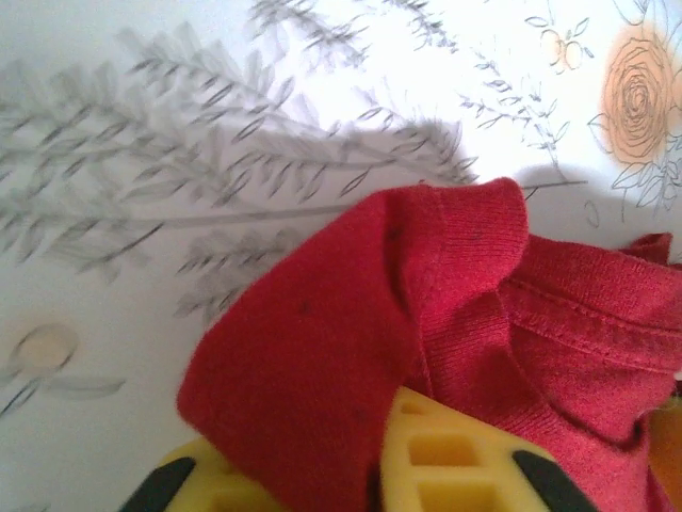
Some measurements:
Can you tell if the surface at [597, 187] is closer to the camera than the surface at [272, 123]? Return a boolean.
False
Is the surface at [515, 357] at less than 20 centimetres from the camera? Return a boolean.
True
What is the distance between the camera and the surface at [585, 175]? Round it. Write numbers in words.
Thirteen centimetres
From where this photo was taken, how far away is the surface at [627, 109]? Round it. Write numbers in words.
Fourteen centimetres
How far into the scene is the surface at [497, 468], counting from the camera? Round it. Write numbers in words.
Six centimetres
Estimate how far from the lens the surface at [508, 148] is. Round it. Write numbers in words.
Eleven centimetres
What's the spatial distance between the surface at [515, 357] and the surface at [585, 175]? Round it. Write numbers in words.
Seven centimetres
